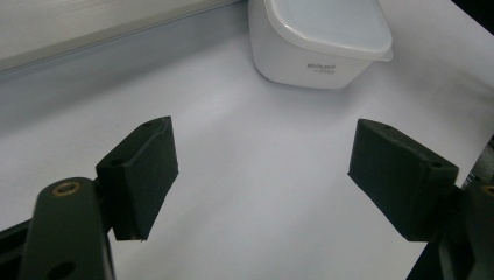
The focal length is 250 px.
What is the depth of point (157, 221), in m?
0.163
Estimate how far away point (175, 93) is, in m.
0.207
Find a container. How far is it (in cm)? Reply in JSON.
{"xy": [319, 40], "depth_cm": 19.4}
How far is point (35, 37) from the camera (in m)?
0.176
